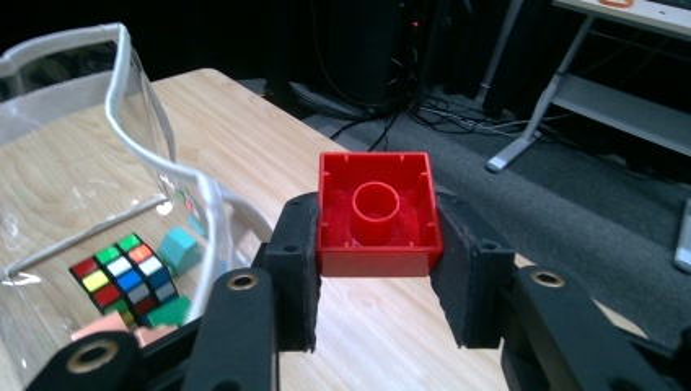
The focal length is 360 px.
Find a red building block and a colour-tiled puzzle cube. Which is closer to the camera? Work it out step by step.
Red building block: at (377, 232), depth ≈ 9.0 cm
Colour-tiled puzzle cube: at (123, 276), depth ≈ 28.8 cm
Depths: 9.0 < 28.8
Answer: red building block
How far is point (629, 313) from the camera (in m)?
1.152
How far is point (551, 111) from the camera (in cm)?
185.2
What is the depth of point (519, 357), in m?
0.066
